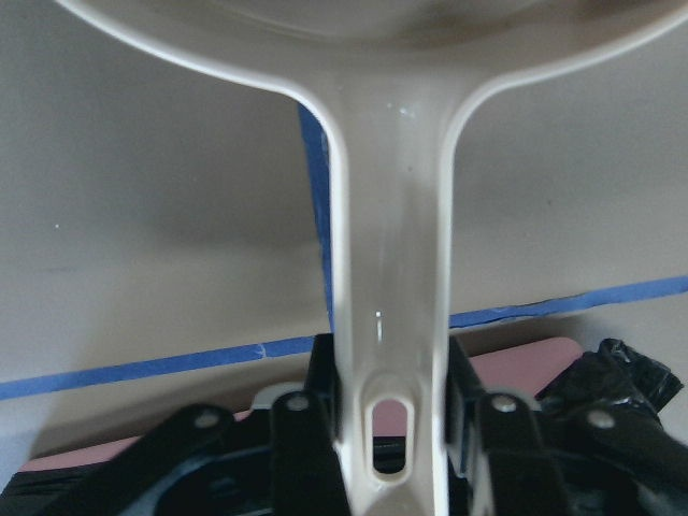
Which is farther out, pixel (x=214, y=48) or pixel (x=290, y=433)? pixel (x=214, y=48)
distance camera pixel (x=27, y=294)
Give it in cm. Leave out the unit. 20.6
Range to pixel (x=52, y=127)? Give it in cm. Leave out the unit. 18.2
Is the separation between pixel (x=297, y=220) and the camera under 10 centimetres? Nope.
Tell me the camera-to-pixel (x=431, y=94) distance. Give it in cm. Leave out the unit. 12.6
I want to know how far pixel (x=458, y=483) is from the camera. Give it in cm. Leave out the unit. 13.1
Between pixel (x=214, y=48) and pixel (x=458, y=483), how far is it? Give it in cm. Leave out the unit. 12.9
